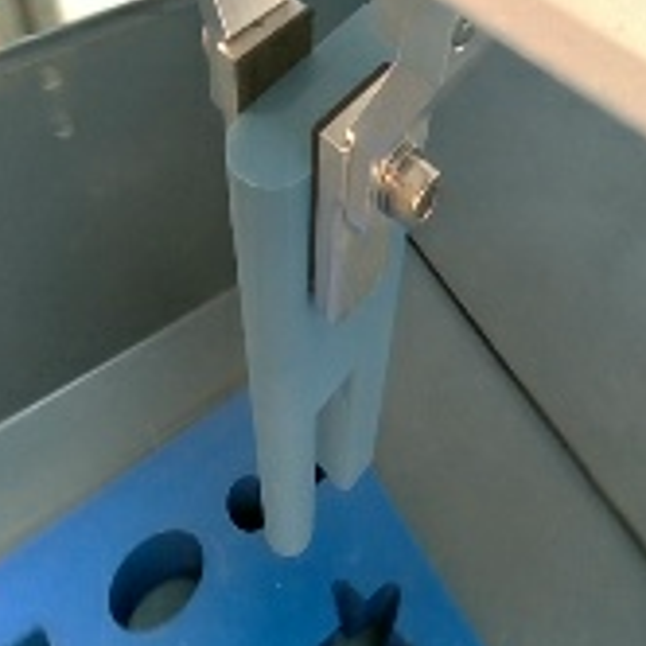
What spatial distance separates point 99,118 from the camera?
31.5 centimetres

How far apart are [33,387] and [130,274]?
0.077 meters

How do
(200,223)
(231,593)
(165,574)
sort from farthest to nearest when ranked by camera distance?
(200,223) > (165,574) > (231,593)

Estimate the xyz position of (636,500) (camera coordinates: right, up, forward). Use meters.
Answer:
(0.180, -0.077, 0.360)

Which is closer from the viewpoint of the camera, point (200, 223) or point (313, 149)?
point (313, 149)

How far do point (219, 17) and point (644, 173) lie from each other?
0.320m

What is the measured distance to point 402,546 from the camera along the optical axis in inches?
11.45

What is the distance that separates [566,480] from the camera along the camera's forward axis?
0.377 m

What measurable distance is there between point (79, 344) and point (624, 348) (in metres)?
0.325

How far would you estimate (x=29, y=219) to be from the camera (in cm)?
31.3

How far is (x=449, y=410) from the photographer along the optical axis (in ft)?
1.282

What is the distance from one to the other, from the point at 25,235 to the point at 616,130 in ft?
1.131

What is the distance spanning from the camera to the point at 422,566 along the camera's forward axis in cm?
28.8

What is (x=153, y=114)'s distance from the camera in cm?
33.3

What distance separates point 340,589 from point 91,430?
16.8cm

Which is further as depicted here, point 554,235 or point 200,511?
point 554,235

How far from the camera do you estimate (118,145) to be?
0.327m

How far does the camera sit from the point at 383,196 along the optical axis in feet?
0.414

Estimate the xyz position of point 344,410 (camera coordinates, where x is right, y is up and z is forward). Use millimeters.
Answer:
(7, -24, 218)

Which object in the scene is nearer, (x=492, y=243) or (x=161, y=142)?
(x=161, y=142)

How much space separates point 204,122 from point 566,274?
0.232m

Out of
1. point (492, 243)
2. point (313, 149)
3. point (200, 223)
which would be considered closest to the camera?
point (313, 149)

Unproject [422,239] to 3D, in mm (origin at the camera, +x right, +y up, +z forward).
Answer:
(71, 45, 447)
